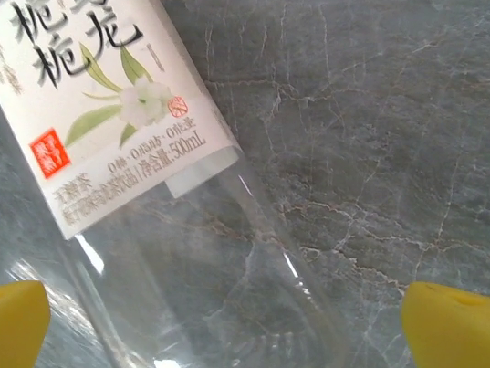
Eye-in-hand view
### What lateral direction should the gripper take to approach the flowered white label?
left

### Which direction, right or left, would a robot push the flowered white label to get it to the bottle?
right

### To reach the flowered white label, which vertical direction in the picture must the bottle travel?
up

### Quick check: if the gripper pushes 1.7 cm straight ahead, do the fingertips go beyond the bottle?
no

